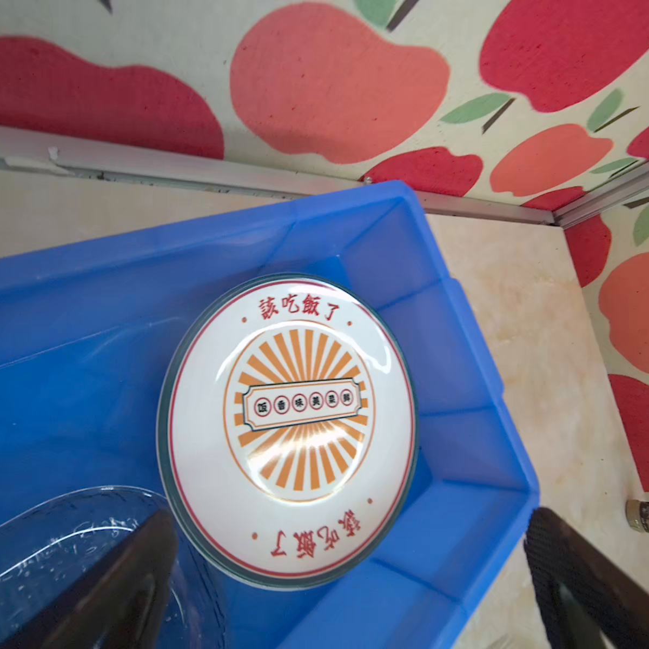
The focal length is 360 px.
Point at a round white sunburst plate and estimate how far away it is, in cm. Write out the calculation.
Pixel: (286, 406)
Edge pixels: (157, 432), (415, 432)
Apparent span = 415 - 157 = 258 px
Physical span ~ 17.5 cm
Depth = focal length * physical span / apparent span = 360 * 17.5 / 258 = 24.4 cm
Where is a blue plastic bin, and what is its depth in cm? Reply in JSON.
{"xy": [5, 361], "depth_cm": 19.0}
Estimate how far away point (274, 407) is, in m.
0.238
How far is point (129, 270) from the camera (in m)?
0.160
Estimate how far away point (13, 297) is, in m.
0.136
